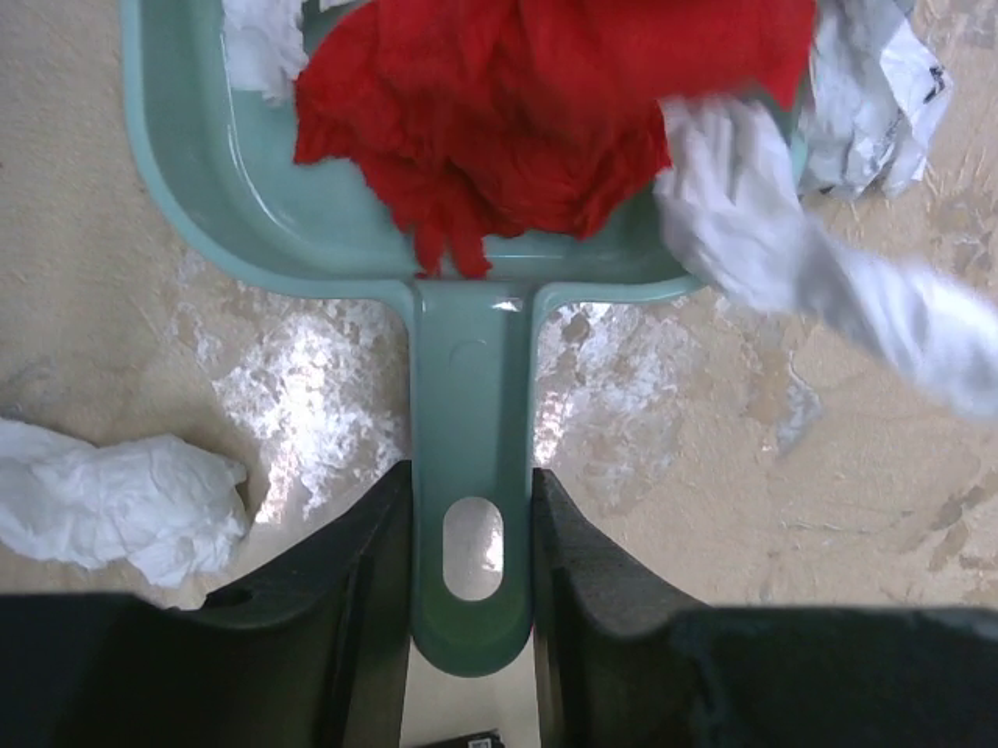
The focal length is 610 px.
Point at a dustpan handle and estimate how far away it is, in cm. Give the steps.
Pixel: (473, 335)
Opposite edges: (473, 282), (473, 675)
Apparent size = 675 - 282 = 393 px
True size ~ 8.2 cm
Depth = focal length * true size / apparent size = 610 * 8.2 / 393 = 12.7 cm
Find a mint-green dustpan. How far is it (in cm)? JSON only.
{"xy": [297, 232], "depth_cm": 15.0}
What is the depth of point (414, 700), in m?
0.192
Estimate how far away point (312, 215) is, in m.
0.149
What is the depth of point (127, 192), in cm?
14.6
